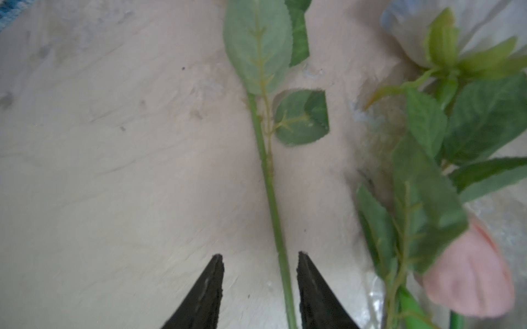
If the image were flipped left-to-right, on which side of the pink tulip at (467,282) would the green stem at (268,177) be, left or right? Answer: right
A curtain drawn across the picture starting from the left side would cover which first, the pink tulip at (467,282) or the green stem at (268,177)? Answer: the green stem
